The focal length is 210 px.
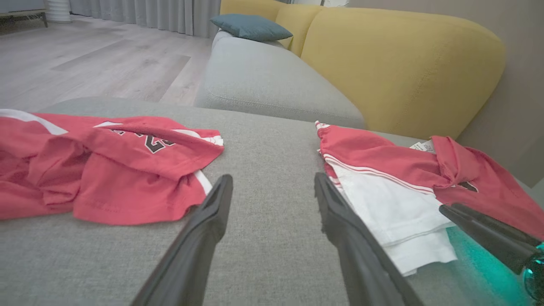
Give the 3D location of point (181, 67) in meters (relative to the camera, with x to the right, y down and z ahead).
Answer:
(-0.771, -0.802, 1.742)

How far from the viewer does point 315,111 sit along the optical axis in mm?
633

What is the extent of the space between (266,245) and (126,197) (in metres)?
0.138

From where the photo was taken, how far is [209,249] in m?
0.075

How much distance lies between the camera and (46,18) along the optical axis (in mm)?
2031

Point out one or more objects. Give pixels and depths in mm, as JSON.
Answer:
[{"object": "yellow backrest", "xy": [395, 63], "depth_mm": 655}, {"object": "blue pillow", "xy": [250, 26], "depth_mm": 1458}]

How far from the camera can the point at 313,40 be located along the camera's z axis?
1.317 metres

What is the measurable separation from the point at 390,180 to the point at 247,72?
0.589 m

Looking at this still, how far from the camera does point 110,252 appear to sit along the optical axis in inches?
6.24

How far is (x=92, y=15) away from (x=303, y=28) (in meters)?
3.184

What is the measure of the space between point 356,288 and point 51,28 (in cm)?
326.3

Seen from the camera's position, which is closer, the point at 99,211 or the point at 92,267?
the point at 92,267

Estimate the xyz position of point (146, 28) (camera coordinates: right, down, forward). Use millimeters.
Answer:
(-1762, -1886, 2834)

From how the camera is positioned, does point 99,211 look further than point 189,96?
No

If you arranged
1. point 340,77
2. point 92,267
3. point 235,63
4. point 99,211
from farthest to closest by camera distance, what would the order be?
1. point 340,77
2. point 235,63
3. point 99,211
4. point 92,267

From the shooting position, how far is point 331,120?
0.650 m

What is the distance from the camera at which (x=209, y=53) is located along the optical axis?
238.2cm

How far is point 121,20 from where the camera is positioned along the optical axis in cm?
283.0
